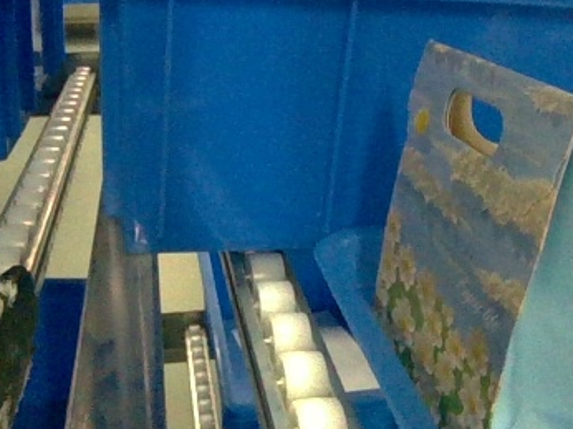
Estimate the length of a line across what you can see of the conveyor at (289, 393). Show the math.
True size ≈ 4.2 cm
Edge pixels: (260, 406), (337, 373)
Apparent size = √((337 - 260)² + (406 - 373)²) = 84 px
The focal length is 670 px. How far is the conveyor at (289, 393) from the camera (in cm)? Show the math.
Distance = focal length × true size / apparent size = 670 × 4.2 / 84 = 33.5 cm
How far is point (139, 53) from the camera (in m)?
0.358
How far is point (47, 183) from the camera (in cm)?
58.9
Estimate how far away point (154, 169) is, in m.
0.383
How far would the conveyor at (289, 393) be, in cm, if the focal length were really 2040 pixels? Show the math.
Distance = focal length × true size / apparent size = 2040 × 4.2 / 84 = 102.0 cm
